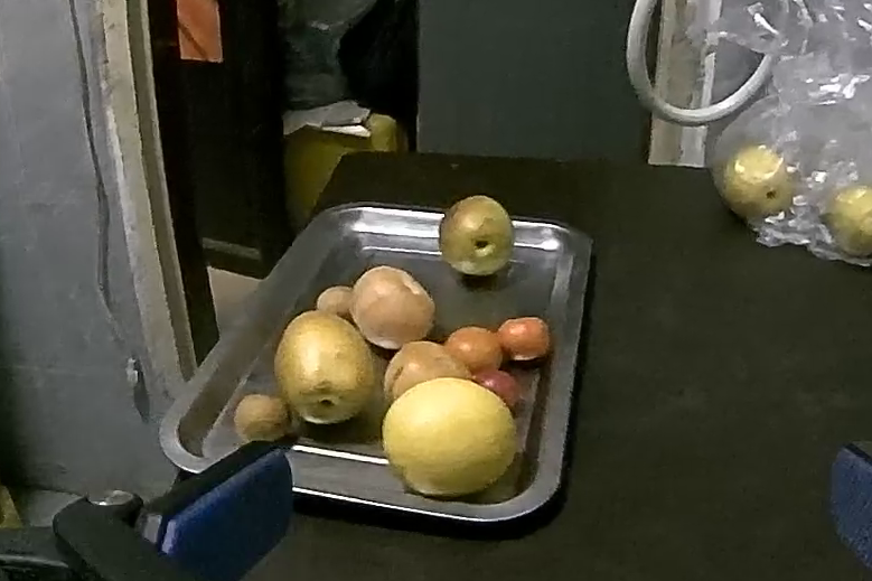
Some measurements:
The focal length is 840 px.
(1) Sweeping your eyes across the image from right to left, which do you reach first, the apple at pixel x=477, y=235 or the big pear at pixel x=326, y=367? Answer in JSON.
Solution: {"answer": "the apple"}
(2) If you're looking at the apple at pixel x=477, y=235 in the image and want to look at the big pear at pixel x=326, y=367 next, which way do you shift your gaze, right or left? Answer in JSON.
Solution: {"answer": "left"}
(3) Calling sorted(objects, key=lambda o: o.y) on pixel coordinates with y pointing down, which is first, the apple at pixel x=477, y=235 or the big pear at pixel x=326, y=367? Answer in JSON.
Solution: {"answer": "the apple"}
